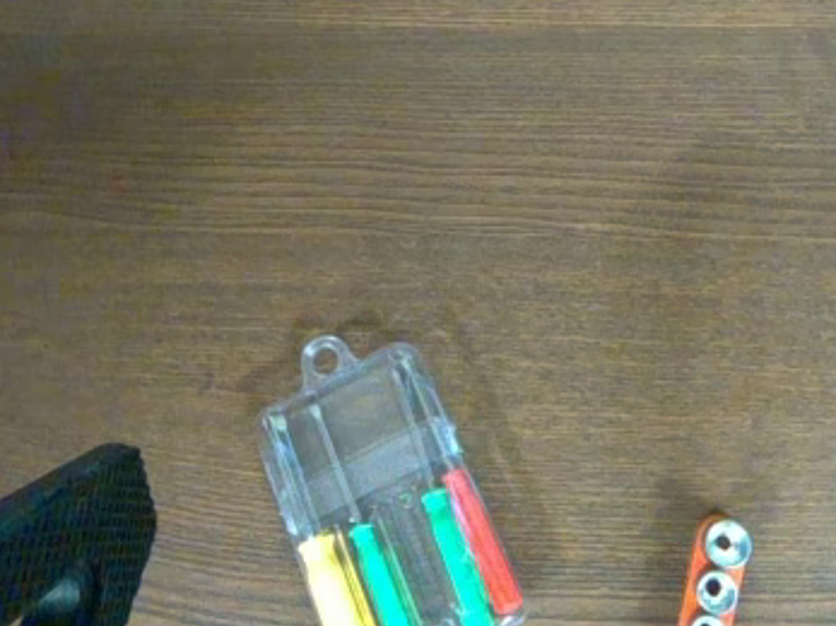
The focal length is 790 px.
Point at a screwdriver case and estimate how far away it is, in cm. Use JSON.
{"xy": [403, 557], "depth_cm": 29.8}
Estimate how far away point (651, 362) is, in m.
0.320
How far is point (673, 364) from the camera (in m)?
0.318
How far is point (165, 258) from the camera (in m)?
0.356
